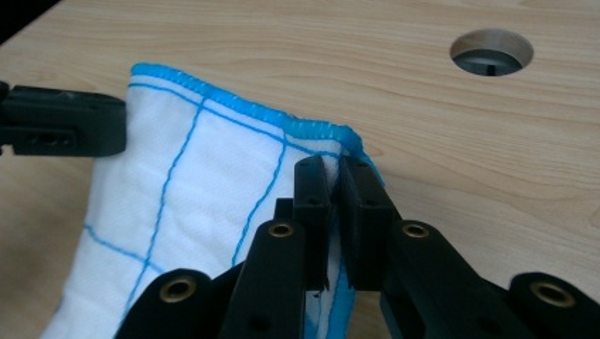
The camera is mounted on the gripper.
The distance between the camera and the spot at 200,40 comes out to 29.9 cm.
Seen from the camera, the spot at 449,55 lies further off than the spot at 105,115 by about 8.6 cm.
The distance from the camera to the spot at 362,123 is 19.8 cm.
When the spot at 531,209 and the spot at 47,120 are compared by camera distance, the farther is the spot at 531,209.
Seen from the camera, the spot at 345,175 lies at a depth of 9.1 cm.
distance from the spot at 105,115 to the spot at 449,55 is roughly 21.3 cm
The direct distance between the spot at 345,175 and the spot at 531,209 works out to 11.4 cm.
